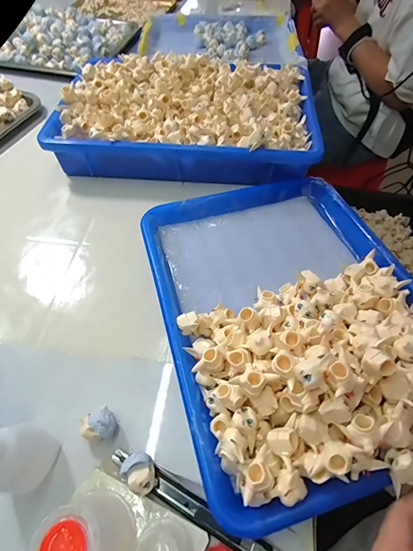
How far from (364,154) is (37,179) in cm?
80.9

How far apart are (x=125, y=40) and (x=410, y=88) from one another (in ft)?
2.03

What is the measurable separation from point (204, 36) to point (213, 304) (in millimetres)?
625

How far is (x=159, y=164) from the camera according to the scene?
44.6cm

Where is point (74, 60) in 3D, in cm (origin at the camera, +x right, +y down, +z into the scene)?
(-25.3, -41.2, 63.0)

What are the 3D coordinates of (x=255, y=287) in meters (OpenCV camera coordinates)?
(0.052, 0.013, 0.355)

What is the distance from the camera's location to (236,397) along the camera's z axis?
0.25m

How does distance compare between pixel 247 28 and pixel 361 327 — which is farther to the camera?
pixel 247 28

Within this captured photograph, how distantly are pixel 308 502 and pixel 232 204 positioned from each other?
318mm

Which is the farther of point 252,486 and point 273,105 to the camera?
point 273,105

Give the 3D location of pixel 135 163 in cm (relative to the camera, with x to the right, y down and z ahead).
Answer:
(-9.7, -15.2, 44.5)

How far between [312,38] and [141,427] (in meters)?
2.21

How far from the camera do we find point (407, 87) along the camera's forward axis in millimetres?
700

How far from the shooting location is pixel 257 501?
0.765ft

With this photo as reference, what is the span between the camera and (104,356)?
32.1 centimetres

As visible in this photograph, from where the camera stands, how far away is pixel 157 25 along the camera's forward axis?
0.74m

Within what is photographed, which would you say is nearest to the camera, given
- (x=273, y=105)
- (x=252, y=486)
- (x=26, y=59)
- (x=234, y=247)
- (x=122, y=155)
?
(x=252, y=486)

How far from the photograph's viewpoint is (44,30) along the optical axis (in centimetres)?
64.1

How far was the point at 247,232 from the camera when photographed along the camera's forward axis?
40.5 cm

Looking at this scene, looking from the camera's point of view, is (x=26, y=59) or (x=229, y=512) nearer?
(x=229, y=512)

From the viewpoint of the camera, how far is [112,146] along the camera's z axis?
0.42 m

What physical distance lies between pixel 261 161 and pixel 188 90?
0.564 feet

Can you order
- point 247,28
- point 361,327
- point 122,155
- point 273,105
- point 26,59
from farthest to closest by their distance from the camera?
point 247,28, point 26,59, point 273,105, point 122,155, point 361,327
